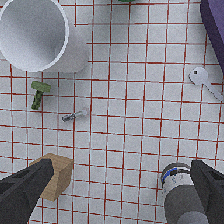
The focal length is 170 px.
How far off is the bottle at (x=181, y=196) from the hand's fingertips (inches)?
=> 3.1 inches
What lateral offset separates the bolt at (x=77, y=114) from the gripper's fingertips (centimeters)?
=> left: 7.1 centimeters
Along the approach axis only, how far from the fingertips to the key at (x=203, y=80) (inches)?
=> 4.8 inches
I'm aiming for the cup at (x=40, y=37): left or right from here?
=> left
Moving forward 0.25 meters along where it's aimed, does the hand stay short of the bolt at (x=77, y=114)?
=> no
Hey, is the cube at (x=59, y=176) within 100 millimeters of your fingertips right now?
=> no
